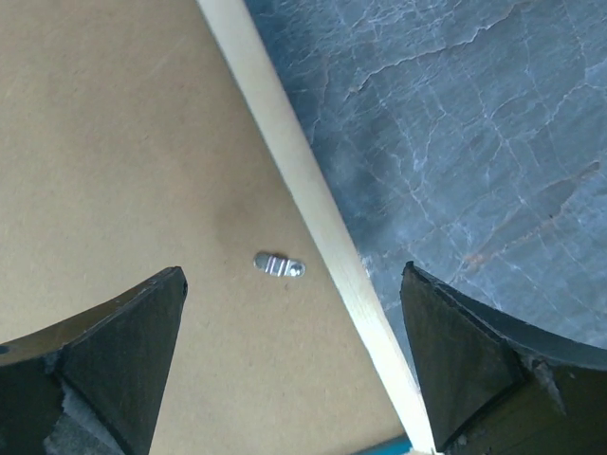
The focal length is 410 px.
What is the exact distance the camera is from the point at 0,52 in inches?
6.36

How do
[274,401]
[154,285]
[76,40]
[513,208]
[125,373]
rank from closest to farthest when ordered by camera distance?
1. [125,373]
2. [154,285]
3. [76,40]
4. [513,208]
5. [274,401]

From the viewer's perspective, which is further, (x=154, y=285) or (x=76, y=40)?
(x=76, y=40)

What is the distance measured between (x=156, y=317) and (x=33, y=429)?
2.19 inches

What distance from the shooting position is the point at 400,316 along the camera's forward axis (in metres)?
0.209

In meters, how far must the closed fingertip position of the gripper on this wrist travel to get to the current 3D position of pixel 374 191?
0.063

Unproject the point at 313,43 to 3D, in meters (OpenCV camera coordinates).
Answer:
(0.004, -0.075, 0.167)

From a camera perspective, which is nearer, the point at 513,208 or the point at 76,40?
the point at 76,40

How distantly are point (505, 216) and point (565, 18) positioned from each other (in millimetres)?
86

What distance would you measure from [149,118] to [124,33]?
0.034 meters

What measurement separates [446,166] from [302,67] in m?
0.077

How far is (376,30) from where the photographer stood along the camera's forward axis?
6.58 inches

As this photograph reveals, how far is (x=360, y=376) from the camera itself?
218 mm

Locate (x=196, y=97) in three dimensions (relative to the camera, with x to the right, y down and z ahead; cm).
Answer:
(-4.5, -5.5, 17.1)

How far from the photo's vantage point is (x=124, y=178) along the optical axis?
0.180m

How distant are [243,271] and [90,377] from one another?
0.117 m

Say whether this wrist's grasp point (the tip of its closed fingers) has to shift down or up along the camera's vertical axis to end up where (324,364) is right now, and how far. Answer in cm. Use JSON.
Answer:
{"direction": "down", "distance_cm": 5.4}

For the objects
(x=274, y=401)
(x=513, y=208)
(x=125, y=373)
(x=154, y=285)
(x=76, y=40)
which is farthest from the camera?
(x=274, y=401)

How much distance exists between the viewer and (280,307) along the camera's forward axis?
0.667ft

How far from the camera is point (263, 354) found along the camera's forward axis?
0.211 meters

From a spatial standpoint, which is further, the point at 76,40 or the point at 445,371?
the point at 76,40

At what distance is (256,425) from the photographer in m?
0.224

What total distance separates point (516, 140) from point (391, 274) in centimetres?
8.3

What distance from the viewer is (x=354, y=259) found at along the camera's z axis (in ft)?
0.637

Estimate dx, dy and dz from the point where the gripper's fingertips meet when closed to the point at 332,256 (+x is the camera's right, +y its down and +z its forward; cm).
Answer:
(1.8, -0.4, 4.3)

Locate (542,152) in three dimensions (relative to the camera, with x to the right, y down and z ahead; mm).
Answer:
(108, -34, 186)

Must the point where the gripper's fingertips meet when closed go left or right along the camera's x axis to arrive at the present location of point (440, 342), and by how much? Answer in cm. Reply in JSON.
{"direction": "right", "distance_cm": 4.1}
